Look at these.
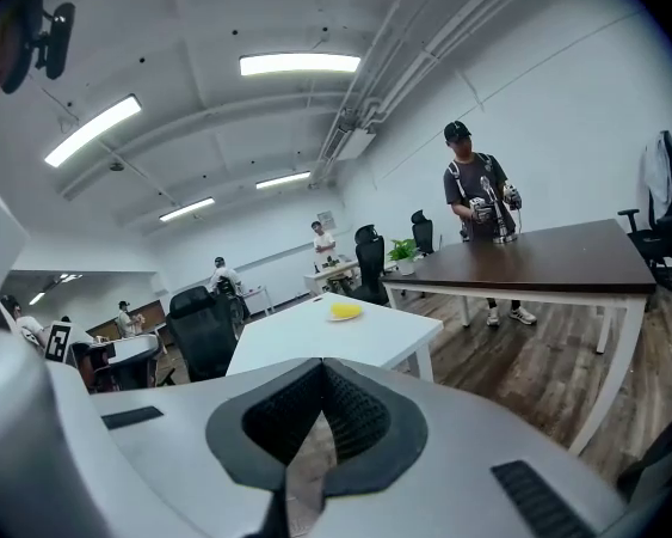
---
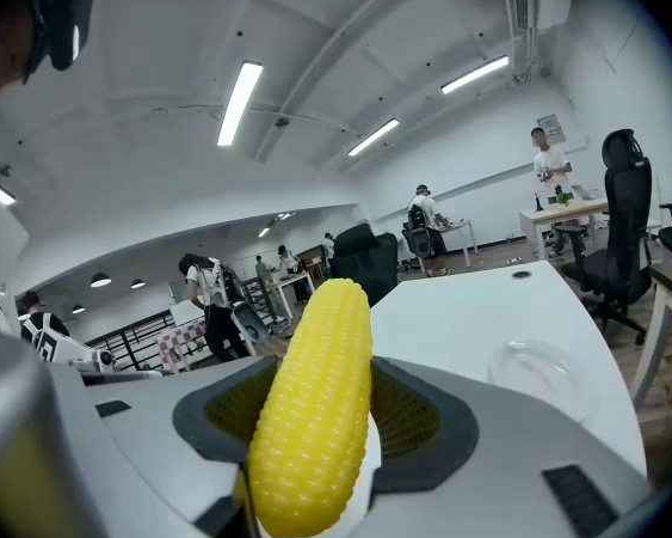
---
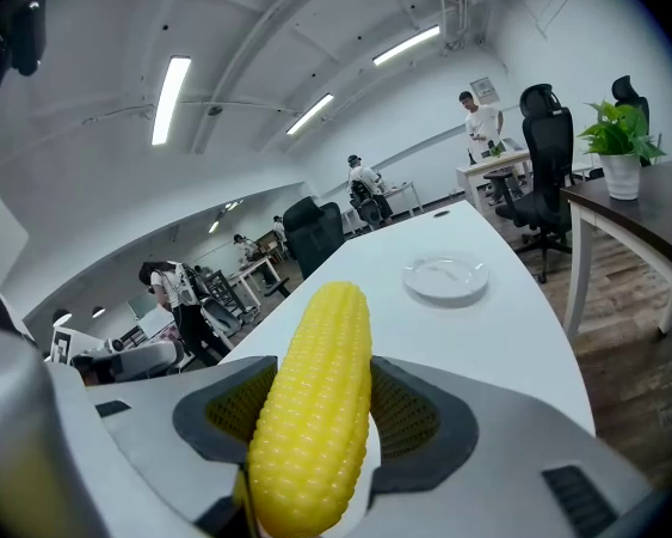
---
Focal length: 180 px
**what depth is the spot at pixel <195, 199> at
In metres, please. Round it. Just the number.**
2.9

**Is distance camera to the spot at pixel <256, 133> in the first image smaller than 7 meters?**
yes

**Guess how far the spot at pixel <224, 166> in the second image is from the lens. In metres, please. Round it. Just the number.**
3.1

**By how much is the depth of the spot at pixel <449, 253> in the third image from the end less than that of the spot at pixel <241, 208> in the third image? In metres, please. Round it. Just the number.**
4.5

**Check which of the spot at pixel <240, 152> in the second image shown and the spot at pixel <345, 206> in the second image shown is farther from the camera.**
spot at pixel <345, 206> in the second image shown

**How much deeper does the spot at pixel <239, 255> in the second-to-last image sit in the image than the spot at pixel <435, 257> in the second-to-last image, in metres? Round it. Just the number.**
2.5

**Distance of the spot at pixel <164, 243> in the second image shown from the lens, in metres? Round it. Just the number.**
4.0

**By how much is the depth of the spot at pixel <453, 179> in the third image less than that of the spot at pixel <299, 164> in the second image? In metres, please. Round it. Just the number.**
0.7

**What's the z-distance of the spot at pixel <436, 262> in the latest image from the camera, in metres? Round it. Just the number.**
0.3

